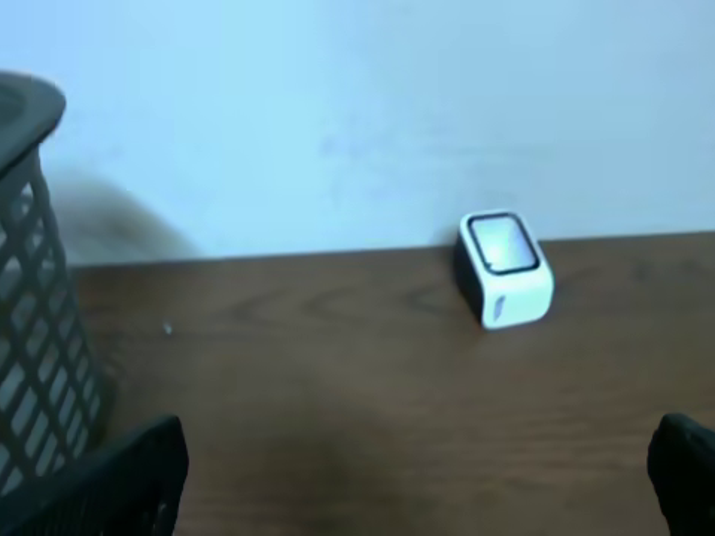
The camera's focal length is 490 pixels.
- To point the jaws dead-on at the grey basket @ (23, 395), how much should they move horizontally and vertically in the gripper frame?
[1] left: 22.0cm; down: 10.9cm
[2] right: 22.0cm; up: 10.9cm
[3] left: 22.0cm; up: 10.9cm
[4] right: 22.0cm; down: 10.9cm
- [1] left: 22.0cm; down: 10.9cm
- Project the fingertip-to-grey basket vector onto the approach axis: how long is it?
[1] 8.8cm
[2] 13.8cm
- [2] 13.8cm
